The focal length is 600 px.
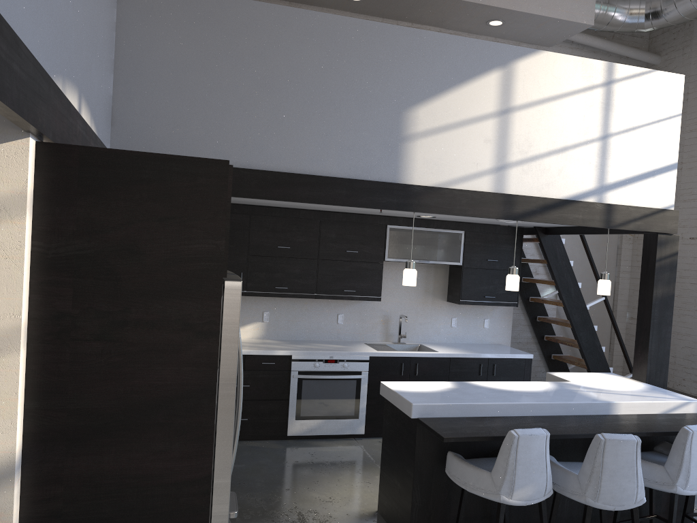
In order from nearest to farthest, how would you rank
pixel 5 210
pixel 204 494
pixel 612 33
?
pixel 5 210
pixel 204 494
pixel 612 33

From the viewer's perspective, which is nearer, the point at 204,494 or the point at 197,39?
the point at 204,494

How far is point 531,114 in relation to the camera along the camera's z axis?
15.0 feet

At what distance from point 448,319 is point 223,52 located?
4167mm

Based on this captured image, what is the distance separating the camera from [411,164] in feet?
14.2

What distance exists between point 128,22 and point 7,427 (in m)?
2.79

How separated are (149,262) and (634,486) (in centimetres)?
297

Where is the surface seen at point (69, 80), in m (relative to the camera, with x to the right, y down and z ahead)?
(-1.10, -0.75, 2.37)

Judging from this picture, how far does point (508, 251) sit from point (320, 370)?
100 inches

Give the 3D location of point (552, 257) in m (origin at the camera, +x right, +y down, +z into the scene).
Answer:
(2.27, -0.15, 6.71)

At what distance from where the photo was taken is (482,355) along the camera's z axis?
21.0ft

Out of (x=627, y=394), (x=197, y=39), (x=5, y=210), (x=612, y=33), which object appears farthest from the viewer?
(x=612, y=33)

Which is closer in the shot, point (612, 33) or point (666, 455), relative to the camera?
point (666, 455)

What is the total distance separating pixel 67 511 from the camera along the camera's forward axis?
202cm

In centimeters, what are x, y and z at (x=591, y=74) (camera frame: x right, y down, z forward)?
(189, -152, 469)

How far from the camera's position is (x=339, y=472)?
16.9 feet

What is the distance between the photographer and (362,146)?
4.22 meters

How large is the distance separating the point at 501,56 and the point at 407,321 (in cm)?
327

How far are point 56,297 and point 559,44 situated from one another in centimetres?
738

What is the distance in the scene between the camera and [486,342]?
23.5 ft

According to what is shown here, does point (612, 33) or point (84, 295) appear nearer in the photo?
point (84, 295)

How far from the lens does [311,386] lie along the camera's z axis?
5.90m

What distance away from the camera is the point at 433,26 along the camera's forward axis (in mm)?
7173
